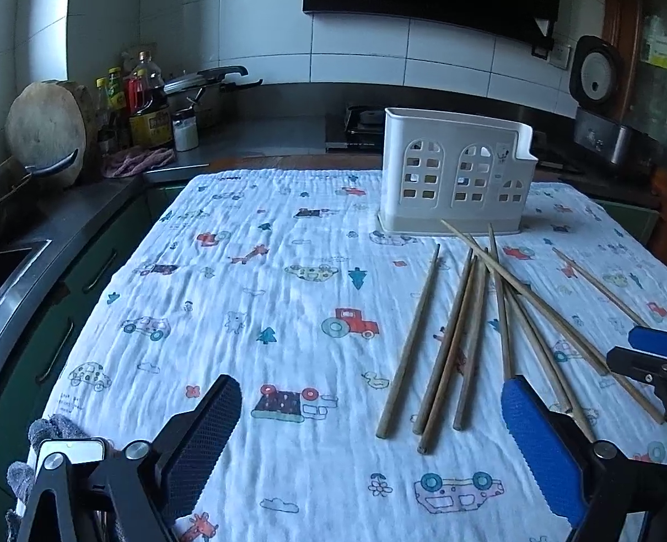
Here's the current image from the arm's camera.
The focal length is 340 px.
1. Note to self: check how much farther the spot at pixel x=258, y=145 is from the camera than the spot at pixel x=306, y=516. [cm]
approx. 64 centimeters
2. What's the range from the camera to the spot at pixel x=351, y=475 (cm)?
approx. 18 centimeters
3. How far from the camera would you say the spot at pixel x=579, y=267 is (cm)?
approx. 34 centimeters
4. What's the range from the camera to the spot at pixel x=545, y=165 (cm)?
approx. 79 centimeters
